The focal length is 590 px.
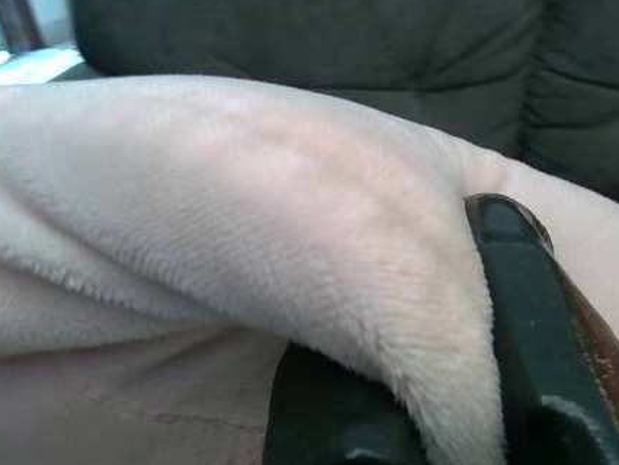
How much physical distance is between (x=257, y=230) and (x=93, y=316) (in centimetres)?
2.7

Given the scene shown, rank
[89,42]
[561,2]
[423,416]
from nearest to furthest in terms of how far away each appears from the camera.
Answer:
[423,416] → [561,2] → [89,42]

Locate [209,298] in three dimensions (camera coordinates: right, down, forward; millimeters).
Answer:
(-10, 7, 61)

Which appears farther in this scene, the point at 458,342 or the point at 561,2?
the point at 561,2

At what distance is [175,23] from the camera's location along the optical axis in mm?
874

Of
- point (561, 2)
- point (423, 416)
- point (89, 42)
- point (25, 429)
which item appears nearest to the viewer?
point (423, 416)

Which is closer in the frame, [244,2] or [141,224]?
[141,224]

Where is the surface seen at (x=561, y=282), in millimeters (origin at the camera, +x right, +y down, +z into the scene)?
(28, 6, 65)

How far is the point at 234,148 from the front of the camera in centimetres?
6.2

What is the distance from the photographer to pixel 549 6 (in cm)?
81.0

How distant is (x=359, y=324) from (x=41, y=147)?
46 millimetres

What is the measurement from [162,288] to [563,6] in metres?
0.88

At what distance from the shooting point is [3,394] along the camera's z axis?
9.5cm

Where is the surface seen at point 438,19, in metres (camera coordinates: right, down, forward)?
(0.181, -0.297, 0.823)

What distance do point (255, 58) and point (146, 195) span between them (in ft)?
2.77

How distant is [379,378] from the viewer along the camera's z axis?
56mm

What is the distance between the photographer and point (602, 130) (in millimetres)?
815

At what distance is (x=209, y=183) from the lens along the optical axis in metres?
0.06

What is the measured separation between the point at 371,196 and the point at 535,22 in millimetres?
867

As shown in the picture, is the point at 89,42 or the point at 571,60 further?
the point at 89,42

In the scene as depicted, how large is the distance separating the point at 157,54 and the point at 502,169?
86.1 cm

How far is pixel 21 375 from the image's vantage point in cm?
9.3

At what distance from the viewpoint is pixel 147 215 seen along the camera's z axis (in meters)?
0.06
